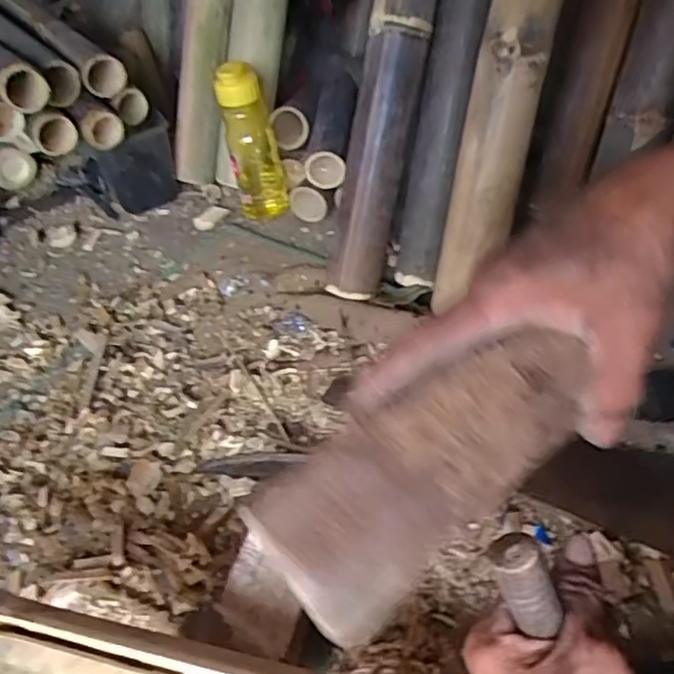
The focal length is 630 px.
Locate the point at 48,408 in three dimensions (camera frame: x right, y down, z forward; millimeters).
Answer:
(-316, 78, 695)

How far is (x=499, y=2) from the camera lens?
60.8 centimetres

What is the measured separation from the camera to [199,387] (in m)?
0.702

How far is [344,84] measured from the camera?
0.951 m

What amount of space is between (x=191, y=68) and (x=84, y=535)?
65.6 centimetres

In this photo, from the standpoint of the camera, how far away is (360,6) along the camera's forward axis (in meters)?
1.158

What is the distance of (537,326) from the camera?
28.7 cm

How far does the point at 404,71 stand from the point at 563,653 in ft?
1.904

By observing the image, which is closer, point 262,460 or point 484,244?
point 262,460

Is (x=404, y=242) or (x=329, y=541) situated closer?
(x=329, y=541)

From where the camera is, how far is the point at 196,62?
2.961 ft

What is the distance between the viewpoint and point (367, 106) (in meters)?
0.684

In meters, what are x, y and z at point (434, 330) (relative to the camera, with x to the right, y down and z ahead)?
(0.044, -0.003, 0.286)

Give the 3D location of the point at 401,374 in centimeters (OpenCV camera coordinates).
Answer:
(2.9, 1.7, 28.4)

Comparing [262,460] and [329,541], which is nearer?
[329,541]

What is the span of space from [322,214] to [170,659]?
2.066 ft

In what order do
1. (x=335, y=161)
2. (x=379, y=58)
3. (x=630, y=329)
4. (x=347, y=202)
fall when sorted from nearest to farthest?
(x=630, y=329), (x=379, y=58), (x=347, y=202), (x=335, y=161)

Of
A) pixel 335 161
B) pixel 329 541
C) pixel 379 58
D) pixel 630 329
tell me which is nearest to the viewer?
pixel 329 541

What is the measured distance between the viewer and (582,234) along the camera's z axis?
287 mm

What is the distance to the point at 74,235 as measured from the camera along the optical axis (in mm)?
922

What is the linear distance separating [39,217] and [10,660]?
71.2 centimetres

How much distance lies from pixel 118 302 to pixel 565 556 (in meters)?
0.644

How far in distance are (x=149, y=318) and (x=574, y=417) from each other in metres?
0.605
